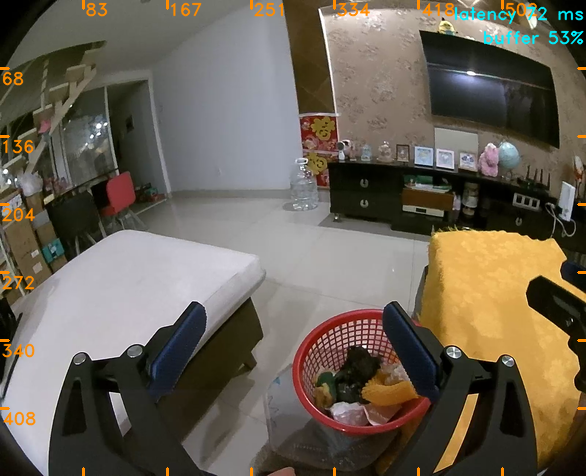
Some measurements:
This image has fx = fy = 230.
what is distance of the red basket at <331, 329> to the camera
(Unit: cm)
About 34.7 centimetres.
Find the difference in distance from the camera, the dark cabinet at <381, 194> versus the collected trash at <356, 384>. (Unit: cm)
About 107.0 centimetres.
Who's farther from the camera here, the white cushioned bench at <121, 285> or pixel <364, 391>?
The white cushioned bench at <121, 285>.
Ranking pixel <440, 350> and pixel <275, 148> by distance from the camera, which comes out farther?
Pixel <275, 148>.
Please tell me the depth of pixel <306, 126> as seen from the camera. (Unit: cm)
About 177.2 centimetres.
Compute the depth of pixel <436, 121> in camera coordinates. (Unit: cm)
About 126.7 centimetres.
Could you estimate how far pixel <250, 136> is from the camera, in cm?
About 212.8 centimetres.
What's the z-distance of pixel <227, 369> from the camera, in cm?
About 49.7 centimetres.
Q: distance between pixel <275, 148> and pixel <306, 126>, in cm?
About 41.4 centimetres.
